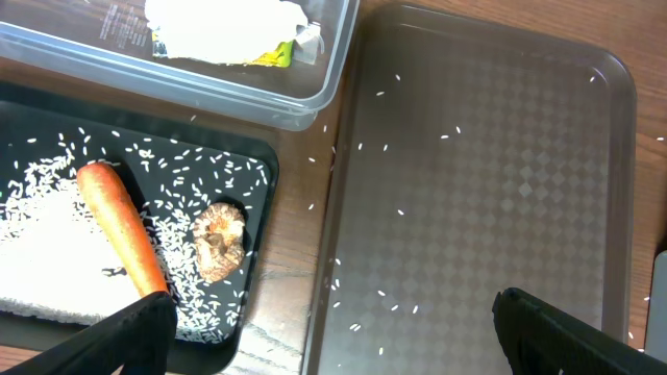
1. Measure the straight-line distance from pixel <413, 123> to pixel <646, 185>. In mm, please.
The distance is about 263 millimeters.
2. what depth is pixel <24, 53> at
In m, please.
Close to 0.278 meters.
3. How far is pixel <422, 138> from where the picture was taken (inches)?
It's about 12.9 inches away.
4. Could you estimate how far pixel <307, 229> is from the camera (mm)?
Somewhere near 308 millimeters.
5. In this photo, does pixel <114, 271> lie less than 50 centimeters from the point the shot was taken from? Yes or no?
yes
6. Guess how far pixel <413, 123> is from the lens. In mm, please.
It's about 329 millimeters away.
